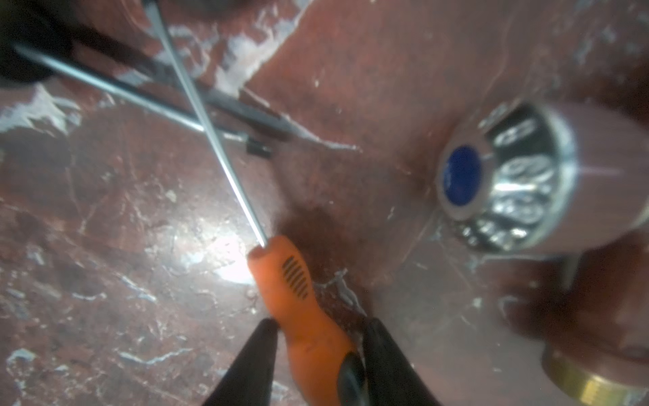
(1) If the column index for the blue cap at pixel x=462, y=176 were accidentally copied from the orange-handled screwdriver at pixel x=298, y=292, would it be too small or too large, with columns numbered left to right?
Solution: Too small.
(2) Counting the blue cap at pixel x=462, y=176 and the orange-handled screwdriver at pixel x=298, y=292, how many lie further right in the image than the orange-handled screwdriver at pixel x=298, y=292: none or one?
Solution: One.
